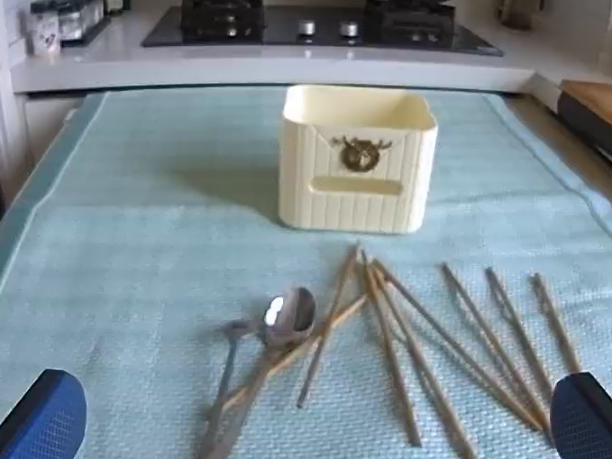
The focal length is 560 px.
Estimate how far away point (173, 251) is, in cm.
56.6
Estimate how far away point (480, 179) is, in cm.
74.3
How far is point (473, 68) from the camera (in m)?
1.020
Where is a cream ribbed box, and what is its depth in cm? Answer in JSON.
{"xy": [356, 151], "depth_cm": 56.0}
